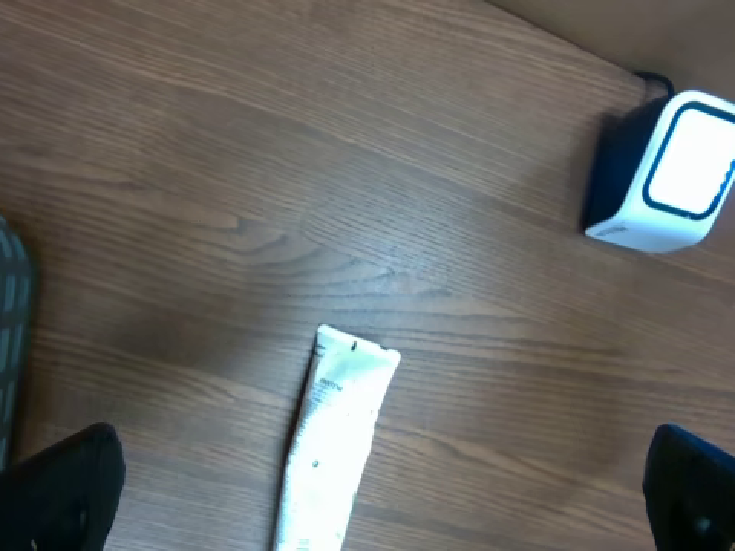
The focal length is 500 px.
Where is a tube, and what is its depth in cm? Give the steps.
Location: (351, 366)
Endpoints: (294, 436), (368, 454)
Apparent size = sqrt((368 - 294)^2 + (454 - 436)^2) = 76 px
Physical size ≈ 6.1 cm
Distance from the camera = focal length * physical size / apparent size = 500 * 6.1 / 76 = 40.1 cm
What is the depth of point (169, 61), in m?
0.376
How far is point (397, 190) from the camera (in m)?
0.417
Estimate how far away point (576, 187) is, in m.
0.455
